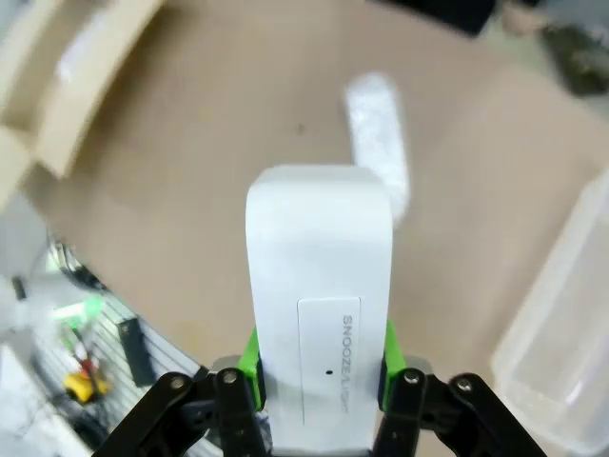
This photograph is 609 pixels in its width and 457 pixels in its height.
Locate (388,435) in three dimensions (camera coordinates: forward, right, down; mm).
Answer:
(77, 22, 51)

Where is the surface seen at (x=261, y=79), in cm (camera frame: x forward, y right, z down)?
(46.5, -6.3, -22.8)

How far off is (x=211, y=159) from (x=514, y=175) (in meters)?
0.414

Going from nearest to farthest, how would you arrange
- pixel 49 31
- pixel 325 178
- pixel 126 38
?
pixel 325 178 → pixel 126 38 → pixel 49 31

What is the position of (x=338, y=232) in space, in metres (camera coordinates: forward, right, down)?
(0.096, 0.010, -0.001)

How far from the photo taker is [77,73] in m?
0.426

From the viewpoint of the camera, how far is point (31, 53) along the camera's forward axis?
50.6 centimetres

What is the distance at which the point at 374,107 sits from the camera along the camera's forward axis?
0.349m

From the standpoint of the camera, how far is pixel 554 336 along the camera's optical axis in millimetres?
354

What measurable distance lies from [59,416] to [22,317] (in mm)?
331

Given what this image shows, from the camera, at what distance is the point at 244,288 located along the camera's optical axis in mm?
453

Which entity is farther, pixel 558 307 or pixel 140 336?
pixel 140 336

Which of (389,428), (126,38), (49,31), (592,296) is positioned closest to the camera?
(389,428)

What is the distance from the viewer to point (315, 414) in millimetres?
120

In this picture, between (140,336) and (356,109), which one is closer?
(356,109)

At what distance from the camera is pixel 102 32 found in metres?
0.420

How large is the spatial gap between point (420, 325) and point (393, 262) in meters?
0.085

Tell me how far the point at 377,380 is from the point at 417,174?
0.342 meters

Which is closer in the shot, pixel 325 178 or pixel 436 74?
pixel 325 178

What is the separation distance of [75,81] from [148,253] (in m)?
0.310

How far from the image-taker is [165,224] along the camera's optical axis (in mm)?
489

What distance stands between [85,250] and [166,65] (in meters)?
0.355

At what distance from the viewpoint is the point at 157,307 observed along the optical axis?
0.486m
